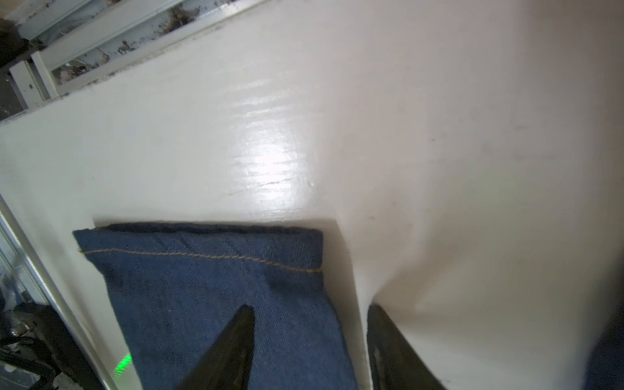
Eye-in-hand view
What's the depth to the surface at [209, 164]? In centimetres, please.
9.7 cm
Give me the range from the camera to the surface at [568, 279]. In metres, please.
0.069 m
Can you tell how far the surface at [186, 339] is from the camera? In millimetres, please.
135 mm
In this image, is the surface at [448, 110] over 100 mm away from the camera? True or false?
false
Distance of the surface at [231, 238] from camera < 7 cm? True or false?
false
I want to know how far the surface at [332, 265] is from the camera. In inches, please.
3.7 in
